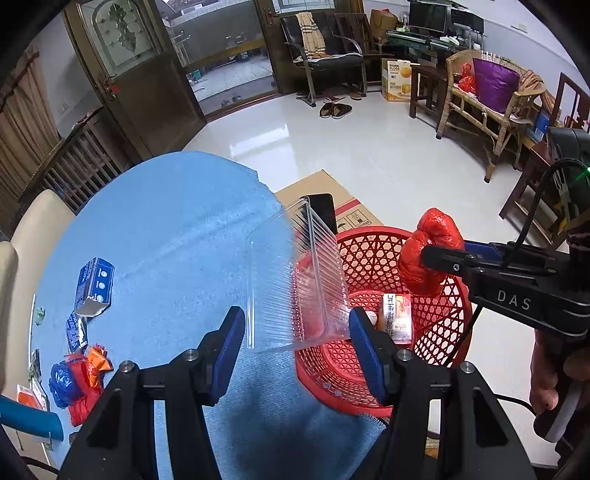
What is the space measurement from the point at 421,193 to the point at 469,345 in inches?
40.47

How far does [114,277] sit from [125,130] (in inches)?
64.22

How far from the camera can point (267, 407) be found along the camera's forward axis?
164 millimetres

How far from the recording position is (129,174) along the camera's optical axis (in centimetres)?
48.1

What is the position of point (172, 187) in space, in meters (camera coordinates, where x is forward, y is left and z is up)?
(0.373, 0.231, 0.125)

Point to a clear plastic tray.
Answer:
(291, 281)

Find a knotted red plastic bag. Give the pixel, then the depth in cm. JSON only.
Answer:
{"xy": [413, 264], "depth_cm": 16.7}

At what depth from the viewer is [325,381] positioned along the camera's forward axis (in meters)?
0.239

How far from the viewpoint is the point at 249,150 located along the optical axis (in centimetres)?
151.6

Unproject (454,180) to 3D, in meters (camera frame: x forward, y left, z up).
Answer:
(1.013, -0.925, 0.424)

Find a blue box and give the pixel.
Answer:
[94, 286]

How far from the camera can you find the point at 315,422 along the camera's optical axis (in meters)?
0.187

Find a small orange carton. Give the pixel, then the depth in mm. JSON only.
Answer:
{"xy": [398, 318], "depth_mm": 305}

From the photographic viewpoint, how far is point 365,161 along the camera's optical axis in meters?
1.210

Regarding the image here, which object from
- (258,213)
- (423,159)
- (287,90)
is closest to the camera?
(258,213)

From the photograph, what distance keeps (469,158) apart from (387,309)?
149.1 centimetres

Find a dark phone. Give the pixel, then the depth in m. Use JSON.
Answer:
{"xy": [325, 210], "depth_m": 0.491}

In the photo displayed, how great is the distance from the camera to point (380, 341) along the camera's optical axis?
0.082m

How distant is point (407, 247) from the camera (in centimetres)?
17.3

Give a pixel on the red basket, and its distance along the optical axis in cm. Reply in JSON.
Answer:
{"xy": [435, 347], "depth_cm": 25.5}

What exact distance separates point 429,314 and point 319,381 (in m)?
0.199

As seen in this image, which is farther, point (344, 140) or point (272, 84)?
point (272, 84)

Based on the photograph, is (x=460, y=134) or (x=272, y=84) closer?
(x=460, y=134)
